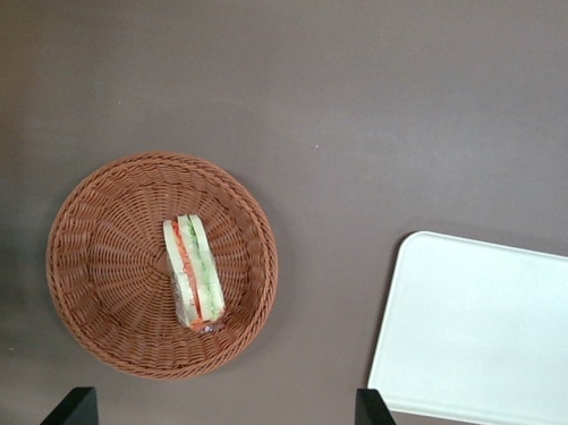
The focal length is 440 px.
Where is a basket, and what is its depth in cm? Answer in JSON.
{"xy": [95, 305], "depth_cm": 59.8}
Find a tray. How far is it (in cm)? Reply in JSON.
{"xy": [509, 333], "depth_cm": 62.9}
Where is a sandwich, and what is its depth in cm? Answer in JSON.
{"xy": [195, 271], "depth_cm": 51.6}
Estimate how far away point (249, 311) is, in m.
0.577
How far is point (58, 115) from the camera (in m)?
0.574
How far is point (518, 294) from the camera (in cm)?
62.0
